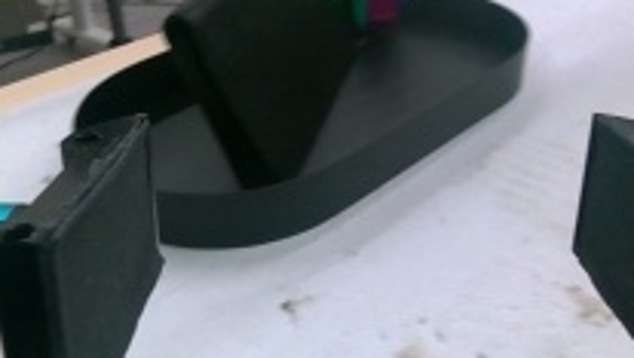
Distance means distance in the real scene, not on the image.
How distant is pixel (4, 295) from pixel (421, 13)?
44.5 centimeters
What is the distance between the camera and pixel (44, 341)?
7.0 centimeters
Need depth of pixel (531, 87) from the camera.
41.0 centimeters
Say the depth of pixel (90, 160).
8.7 centimeters
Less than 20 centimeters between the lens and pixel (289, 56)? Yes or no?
no
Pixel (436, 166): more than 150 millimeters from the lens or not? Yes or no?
yes
